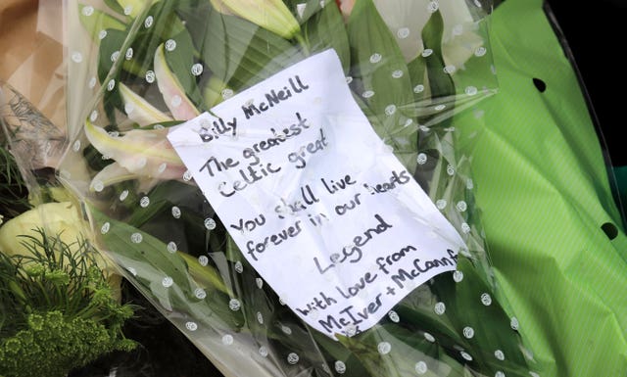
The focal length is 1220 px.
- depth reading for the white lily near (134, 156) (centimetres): 98.8
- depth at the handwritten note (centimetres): 99.4
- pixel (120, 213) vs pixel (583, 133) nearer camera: pixel (120, 213)
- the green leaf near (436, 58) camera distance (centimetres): 105.4
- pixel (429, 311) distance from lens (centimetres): 99.3
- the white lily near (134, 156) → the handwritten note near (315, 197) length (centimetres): 15.0
